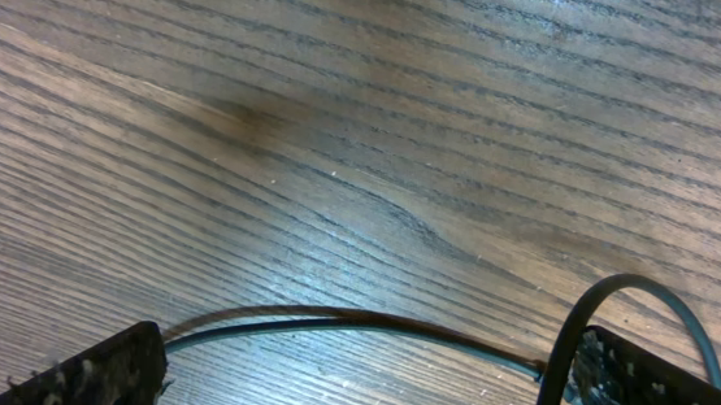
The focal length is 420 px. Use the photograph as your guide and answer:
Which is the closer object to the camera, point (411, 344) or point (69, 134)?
point (69, 134)

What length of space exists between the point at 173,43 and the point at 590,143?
4.86 inches

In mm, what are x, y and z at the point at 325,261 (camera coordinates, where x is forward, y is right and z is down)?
(144, -12, 20)

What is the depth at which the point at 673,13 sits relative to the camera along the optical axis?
0.347 ft

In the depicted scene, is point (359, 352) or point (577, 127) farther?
point (359, 352)

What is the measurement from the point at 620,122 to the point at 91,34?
0.502ft

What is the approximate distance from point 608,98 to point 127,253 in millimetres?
162

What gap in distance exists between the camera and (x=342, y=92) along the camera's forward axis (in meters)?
0.121

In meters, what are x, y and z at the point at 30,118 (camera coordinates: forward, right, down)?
(0.132, -0.102, -0.026)

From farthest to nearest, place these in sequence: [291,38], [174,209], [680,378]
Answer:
1. [174,209]
2. [291,38]
3. [680,378]

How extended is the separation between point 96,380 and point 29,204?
10.2cm

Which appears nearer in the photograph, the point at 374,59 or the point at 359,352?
the point at 374,59

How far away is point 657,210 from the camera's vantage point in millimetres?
128

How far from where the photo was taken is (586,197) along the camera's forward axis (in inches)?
5.03

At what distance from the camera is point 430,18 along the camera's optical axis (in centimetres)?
11.1

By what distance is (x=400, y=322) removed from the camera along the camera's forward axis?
0.152m

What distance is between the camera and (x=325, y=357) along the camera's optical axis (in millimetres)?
162

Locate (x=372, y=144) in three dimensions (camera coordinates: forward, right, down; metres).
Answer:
(0.127, 0.004, -0.017)

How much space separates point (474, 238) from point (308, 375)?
86 mm

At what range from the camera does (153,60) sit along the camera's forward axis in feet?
0.399

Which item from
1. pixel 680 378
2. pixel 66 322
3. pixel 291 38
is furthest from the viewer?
pixel 66 322

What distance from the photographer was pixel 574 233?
0.435 ft

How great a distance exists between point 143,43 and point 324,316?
0.343 ft
